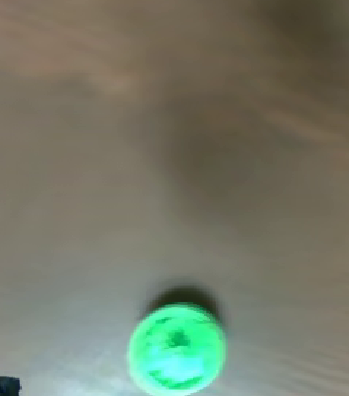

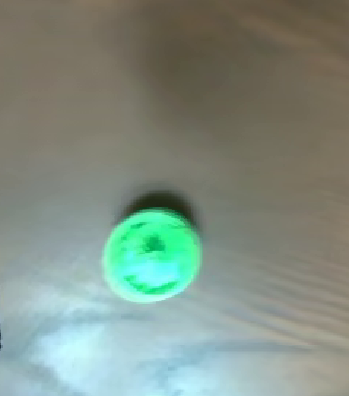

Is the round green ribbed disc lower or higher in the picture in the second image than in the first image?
higher
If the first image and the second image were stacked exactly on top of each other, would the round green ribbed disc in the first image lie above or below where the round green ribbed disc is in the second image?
below
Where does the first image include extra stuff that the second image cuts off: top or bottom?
top
